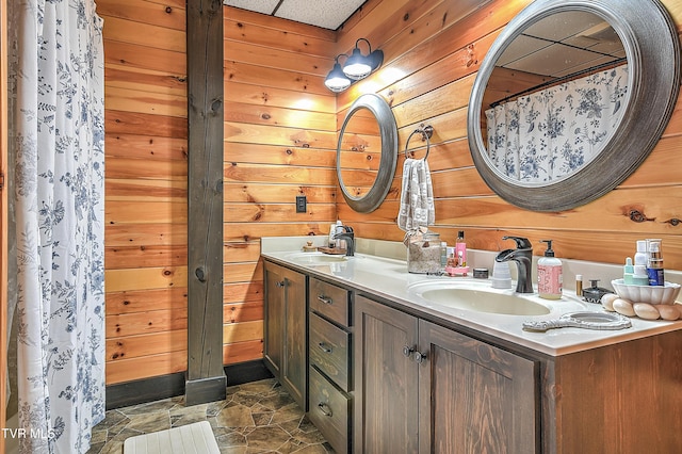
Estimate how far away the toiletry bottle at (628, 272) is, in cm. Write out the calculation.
Opposite edges: (628, 257), (628, 284)
Physical span: about 7.3 cm
Apparent span = 284 - 257 = 27 px
Focal length: about 400 px
Distance from the camera = focal length * physical span / apparent span = 400 * 7.3 / 27 = 108.1 cm
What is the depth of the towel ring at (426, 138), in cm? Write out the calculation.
Opposite edges: (424, 124), (424, 159)
Physical span: about 18.0 cm
Apparent span = 159 - 124 = 35 px
Distance from the camera = focal length * physical span / apparent span = 400 * 18.0 / 35 = 205.7 cm
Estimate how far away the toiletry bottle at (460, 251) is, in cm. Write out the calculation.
Opposite edges: (460, 230), (460, 267)
Physical span: about 16.4 cm
Apparent span = 267 - 230 = 37 px
Distance from the camera = focal length * physical span / apparent span = 400 * 16.4 / 37 = 177.3 cm
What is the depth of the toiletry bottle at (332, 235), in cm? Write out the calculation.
Opposite edges: (332, 223), (331, 248)
Physical span: about 17.0 cm
Apparent span = sqrt((332 - 331)^2 + (248 - 223)^2) = 25 px
Distance from the camera = focal length * physical span / apparent span = 400 * 17.0 / 25 = 272.0 cm
